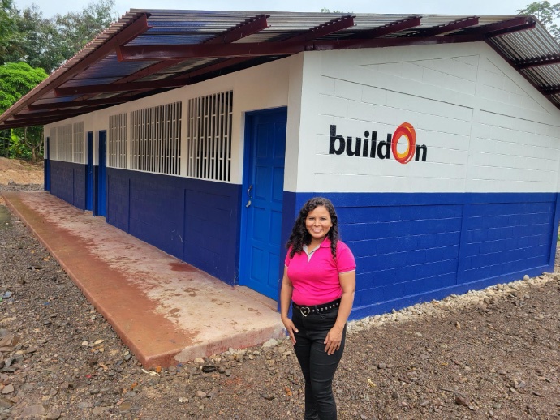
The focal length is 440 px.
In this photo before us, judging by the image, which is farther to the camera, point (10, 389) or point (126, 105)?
point (126, 105)

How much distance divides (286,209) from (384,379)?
175 centimetres

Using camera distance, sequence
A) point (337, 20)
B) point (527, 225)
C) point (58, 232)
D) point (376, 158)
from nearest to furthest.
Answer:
point (337, 20), point (376, 158), point (527, 225), point (58, 232)

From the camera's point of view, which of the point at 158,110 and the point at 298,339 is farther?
the point at 158,110

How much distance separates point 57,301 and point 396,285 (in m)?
4.00

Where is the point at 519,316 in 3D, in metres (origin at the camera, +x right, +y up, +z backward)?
(2.97, -1.32, -5.40)

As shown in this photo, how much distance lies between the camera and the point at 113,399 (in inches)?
125

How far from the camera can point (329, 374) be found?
249 cm

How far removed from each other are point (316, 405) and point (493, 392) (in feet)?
6.01

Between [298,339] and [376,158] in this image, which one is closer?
[298,339]

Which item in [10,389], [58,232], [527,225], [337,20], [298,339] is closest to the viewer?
[298,339]

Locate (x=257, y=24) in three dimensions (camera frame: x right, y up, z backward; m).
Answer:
(-0.17, 1.45, -3.41)

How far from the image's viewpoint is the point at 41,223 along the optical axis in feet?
32.0

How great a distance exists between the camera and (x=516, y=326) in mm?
5066

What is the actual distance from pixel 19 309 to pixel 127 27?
3.44m

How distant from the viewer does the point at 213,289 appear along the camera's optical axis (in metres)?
5.28

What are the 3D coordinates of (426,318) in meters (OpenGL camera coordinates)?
(1.73, -1.28, -5.14)

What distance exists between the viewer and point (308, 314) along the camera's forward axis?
2459 mm

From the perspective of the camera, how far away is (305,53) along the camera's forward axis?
4.06 meters

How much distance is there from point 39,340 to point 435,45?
17.4ft

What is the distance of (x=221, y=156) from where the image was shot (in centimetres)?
566

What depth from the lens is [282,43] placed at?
4.05 meters

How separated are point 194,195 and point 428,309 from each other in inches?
139
